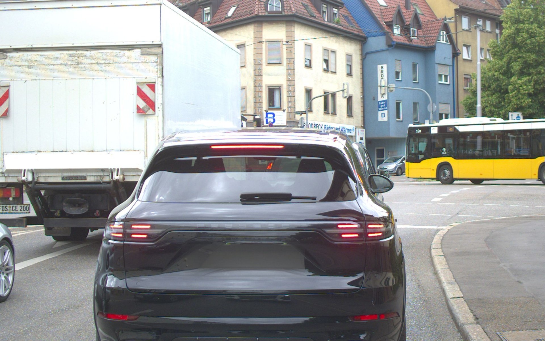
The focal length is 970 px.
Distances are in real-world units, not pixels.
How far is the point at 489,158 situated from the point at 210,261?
39.9m

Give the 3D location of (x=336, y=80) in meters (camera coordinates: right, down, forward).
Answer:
(5.01, -6.51, 73.75)

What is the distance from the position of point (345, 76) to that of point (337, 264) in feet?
230

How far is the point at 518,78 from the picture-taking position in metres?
65.1

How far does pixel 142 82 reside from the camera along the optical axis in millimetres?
13162

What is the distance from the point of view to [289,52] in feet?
227

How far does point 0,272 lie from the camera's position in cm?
929

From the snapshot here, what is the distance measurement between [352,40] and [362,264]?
7162cm

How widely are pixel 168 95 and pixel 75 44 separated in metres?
1.50

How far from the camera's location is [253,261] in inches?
216

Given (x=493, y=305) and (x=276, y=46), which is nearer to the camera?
(x=493, y=305)

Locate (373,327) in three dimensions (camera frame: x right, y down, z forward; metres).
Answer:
(0.59, 0.91, 5.57)

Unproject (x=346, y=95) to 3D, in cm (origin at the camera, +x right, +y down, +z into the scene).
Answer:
(584, -550, 7500)

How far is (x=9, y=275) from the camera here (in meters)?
9.62

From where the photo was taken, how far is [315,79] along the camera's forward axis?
70935 mm

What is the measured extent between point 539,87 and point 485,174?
20501 mm

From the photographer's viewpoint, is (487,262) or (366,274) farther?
(487,262)

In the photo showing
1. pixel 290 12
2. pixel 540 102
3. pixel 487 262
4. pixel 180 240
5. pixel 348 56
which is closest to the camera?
pixel 180 240

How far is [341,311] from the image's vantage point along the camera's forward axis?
554cm

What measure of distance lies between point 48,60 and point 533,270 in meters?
7.00

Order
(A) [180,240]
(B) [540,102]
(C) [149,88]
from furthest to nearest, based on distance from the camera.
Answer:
(B) [540,102] > (C) [149,88] > (A) [180,240]

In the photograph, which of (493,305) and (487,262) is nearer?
(493,305)

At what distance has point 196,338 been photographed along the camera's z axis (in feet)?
18.0
